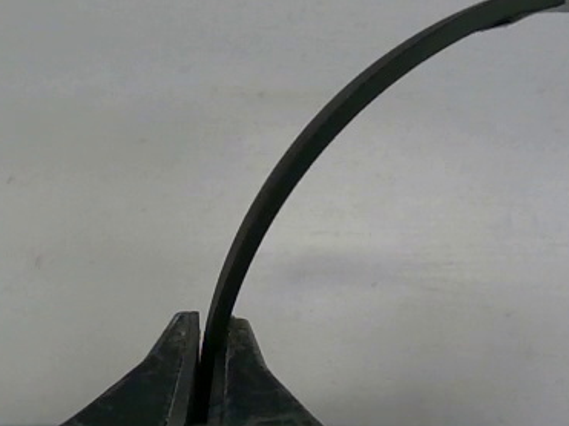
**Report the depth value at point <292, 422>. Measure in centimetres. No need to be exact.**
8 cm

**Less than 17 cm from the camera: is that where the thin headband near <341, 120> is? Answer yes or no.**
Yes

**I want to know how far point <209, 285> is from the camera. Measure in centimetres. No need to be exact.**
29 cm

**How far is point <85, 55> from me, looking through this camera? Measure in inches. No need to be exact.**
12 in

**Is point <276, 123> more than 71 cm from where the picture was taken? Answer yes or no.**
No

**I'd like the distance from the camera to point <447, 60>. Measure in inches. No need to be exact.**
13 in

